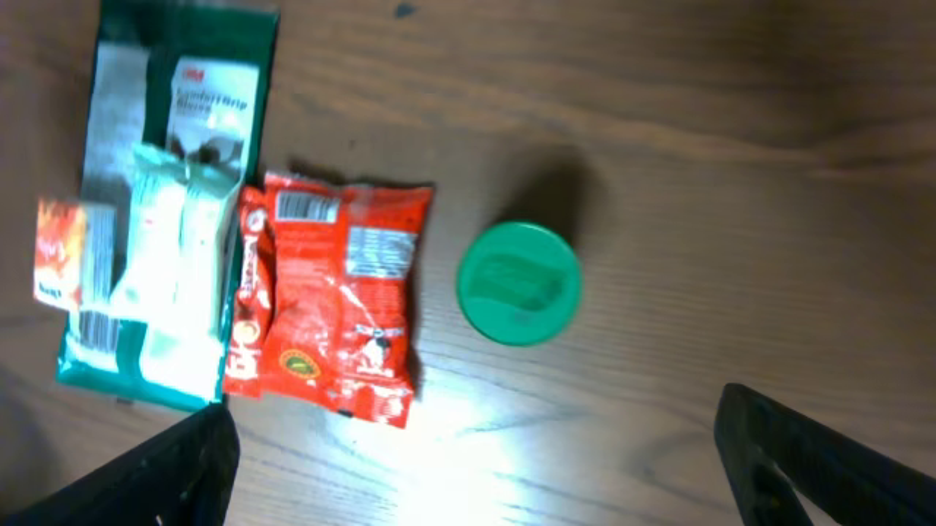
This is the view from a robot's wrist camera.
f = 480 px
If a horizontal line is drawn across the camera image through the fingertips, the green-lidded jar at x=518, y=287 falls above it.
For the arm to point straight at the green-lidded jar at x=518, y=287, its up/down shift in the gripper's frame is 43 millimetres down.
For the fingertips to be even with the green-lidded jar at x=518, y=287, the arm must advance 145 millimetres.
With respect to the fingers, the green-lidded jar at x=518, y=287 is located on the right.
